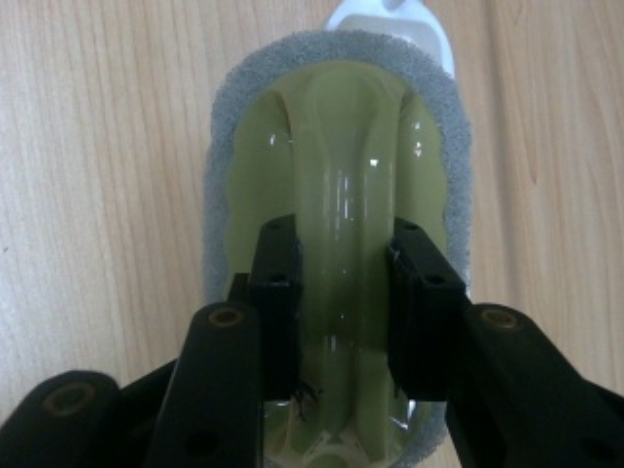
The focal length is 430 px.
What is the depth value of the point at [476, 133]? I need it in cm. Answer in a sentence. The point at [476, 133] is at a depth of 23.5cm.
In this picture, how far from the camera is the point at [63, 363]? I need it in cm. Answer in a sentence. The distance between the lens and the point at [63, 363] is 15.6cm.
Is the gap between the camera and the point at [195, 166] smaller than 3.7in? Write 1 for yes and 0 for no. 0
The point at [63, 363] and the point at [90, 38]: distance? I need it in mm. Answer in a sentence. The distance separating the point at [63, 363] and the point at [90, 38] is roughly 126mm.
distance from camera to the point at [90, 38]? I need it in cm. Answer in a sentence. Measured from the camera, the point at [90, 38] is 16.0cm away.
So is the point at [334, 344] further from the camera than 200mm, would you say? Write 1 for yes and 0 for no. 0
